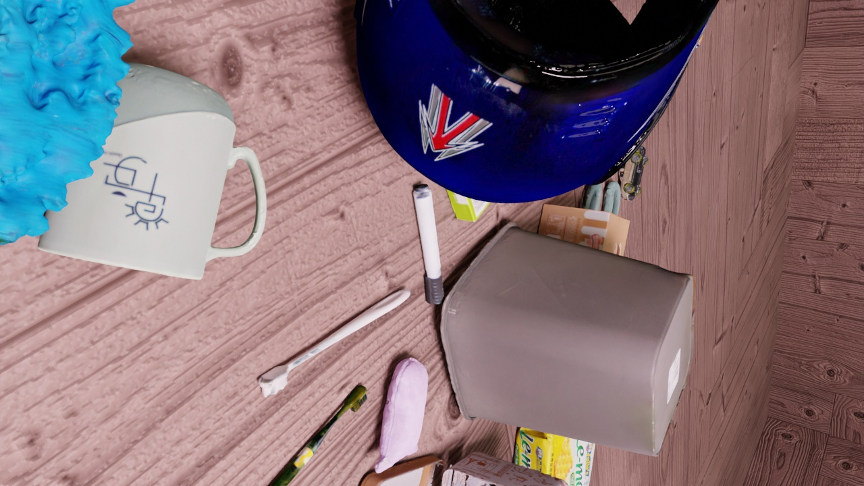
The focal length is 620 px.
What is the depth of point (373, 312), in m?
0.541
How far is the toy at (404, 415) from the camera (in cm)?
62.2
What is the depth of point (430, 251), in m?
0.615
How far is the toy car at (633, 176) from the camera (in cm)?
100.5
